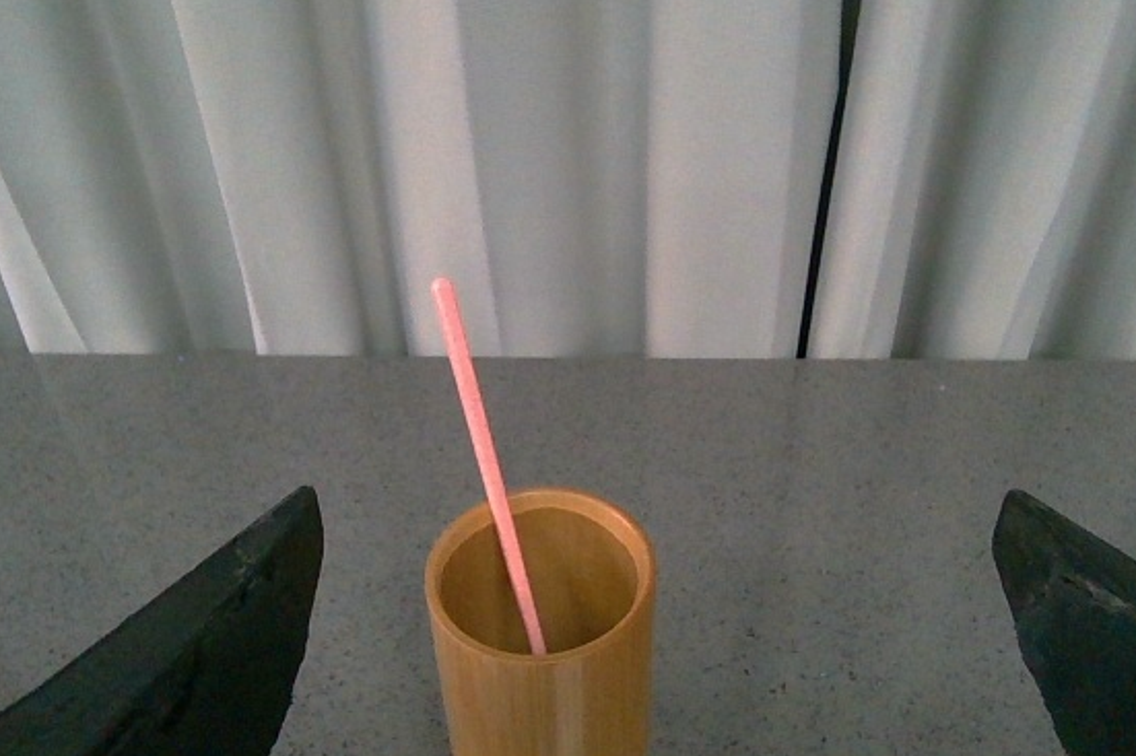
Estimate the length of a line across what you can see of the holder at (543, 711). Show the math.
Actual span ≈ 7.3 cm
Edge pixels: (436, 649), (650, 649)
Span in the image = 650 - 436 = 214 px
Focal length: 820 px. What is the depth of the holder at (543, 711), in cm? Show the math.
Depth = focal length · actual span / span in the image = 820 · 7.3 / 214 = 28.0 cm
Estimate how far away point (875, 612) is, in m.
0.43
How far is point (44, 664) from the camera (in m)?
0.41
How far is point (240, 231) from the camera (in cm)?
60.5
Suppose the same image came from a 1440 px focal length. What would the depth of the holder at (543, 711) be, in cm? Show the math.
Depth = focal length · actual span / span in the image = 1440 · 7.3 / 214 = 49.1 cm
